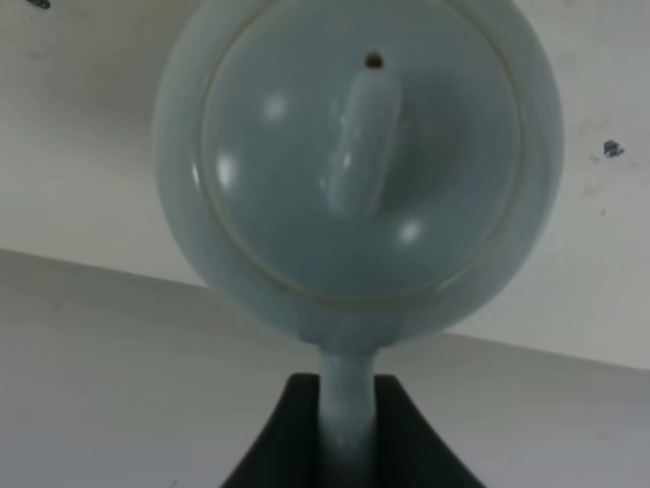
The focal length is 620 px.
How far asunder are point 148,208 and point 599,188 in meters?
0.237

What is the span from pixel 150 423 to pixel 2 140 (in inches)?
7.97

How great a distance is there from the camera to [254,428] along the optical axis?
41.3 cm

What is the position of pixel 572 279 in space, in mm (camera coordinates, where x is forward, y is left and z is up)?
(356, -141, -22)

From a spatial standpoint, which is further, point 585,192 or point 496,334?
point 496,334

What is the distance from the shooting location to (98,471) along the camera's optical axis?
38.9 centimetres

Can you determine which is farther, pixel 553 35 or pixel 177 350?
pixel 177 350

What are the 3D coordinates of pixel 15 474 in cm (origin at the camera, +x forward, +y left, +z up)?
(37.8, 18.8, -14.1)

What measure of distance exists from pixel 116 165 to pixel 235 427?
0.640 feet

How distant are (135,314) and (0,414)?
0.101 metres

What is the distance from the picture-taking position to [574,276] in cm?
35.4

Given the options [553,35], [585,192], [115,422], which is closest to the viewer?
[553,35]

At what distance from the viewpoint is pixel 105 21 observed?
242 mm

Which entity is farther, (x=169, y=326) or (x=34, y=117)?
(x=169, y=326)

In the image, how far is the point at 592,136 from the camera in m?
0.276

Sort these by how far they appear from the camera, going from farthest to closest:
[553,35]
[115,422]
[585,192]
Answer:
[115,422] > [585,192] > [553,35]

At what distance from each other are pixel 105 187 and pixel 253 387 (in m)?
0.170

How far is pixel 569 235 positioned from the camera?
0.328m

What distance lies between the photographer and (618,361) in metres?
0.426

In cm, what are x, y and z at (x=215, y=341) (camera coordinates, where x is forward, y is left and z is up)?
(42.7, 7.6, -6.9)

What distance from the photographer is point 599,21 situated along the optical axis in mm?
229

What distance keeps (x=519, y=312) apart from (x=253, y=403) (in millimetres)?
184

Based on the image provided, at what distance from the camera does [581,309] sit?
37.9 centimetres
